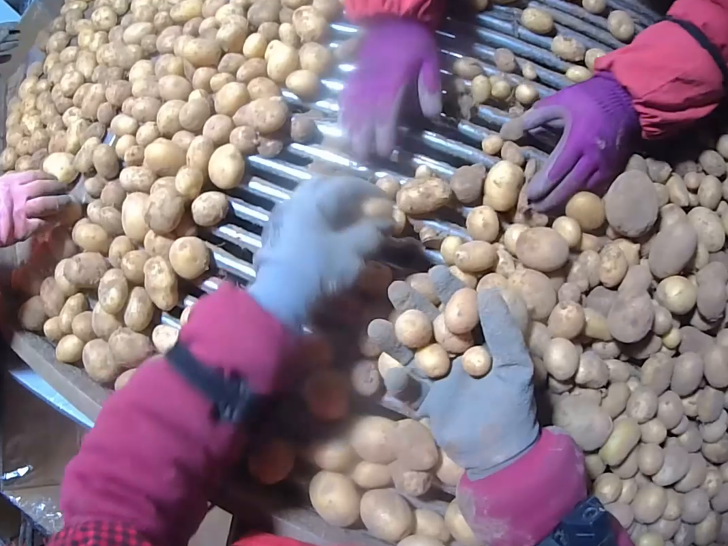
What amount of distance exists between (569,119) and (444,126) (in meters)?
0.141

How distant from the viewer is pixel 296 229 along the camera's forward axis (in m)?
0.311

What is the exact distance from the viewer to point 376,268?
15.80 inches

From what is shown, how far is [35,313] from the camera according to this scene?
42.1 centimetres

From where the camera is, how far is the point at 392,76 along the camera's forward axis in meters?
0.380

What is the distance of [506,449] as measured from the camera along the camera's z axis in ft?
0.876

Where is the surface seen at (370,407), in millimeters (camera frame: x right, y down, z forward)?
(6, 133, 400)

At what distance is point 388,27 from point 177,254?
1.046 feet

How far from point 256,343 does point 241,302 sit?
1.24 inches

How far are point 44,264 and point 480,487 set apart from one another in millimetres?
595

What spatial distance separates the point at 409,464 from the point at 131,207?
40.5cm

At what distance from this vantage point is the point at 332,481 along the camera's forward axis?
14.57 inches

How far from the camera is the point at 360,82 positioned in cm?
40.2

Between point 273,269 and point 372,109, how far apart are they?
196 millimetres

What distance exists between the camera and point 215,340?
27.5cm

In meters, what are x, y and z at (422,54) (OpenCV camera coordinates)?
(0.059, -0.219, 0.379)

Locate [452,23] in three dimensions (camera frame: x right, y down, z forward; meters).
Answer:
(0.113, -0.319, 0.460)

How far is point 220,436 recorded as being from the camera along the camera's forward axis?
273mm
